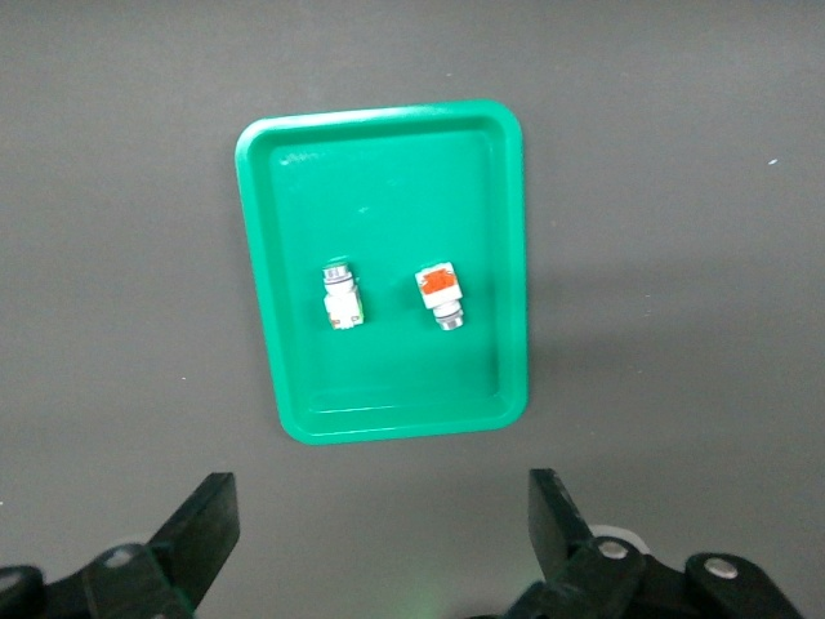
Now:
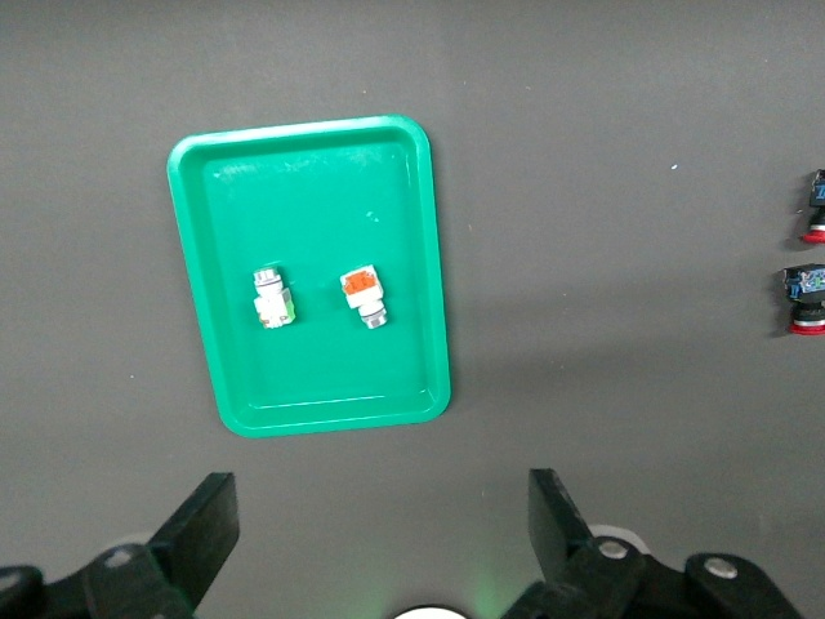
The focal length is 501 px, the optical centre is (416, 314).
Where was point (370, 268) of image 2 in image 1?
[448, 266]
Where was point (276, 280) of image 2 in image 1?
[347, 277]
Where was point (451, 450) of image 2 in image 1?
[520, 457]
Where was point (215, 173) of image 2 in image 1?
[283, 160]
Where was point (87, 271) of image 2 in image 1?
[139, 266]
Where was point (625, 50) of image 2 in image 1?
[731, 34]
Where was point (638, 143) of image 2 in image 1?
[736, 136]
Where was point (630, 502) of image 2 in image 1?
[701, 510]
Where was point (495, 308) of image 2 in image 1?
[575, 309]
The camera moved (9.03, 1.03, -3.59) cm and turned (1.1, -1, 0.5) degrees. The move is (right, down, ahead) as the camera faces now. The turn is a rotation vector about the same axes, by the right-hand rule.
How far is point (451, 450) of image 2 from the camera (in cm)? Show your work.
In image 1: (520, 457)
Lens distortion: small
Corrected for the turn = (520, 457) rotated by (-1.1, 1, -0.5) degrees = (531, 467)
Parallax in x = 531 - 451 = 80 px
Pixels from centre = 531 - 416 = 115 px
Depth = (focal length × move right - pixels from centre × move ahead) / parallax = (501 × 9.03 - 115 × (-3.59)) / 80 = (4524.03 - (-412.85)) / 80 = 4936.88 / 80 = 61.7 cm
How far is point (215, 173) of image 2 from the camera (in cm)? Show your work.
In image 1: (283, 160)
Lens distortion: small
Corrected for the turn = (283, 160) rotated by (-1.1, 1, -0.5) degrees = (292, 172)
Parallax in x = 292 - 215 = 77 px
Pixels from centre = 292 - 416 = -124 px
Depth = (focal length × move right - pixels from centre × move ahead) / parallax = (501 × 9.03 - (-124) × (-3.59)) / 77 = (4524.03 - 445.16) / 77 = 4078.87 / 77 = 53.0 cm
